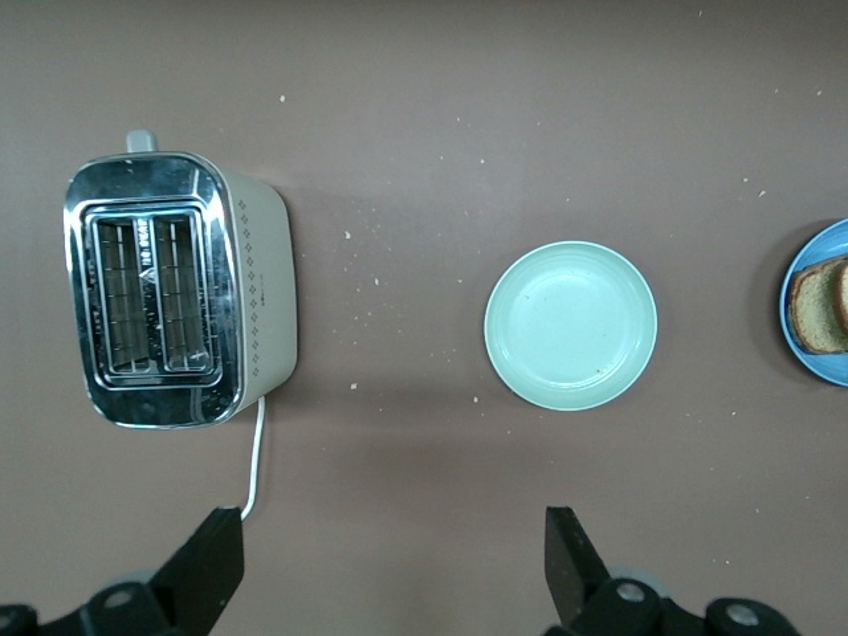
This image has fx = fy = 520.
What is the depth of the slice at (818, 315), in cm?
59.6
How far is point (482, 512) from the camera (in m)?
0.649
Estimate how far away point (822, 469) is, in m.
0.620
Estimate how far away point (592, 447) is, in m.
0.633
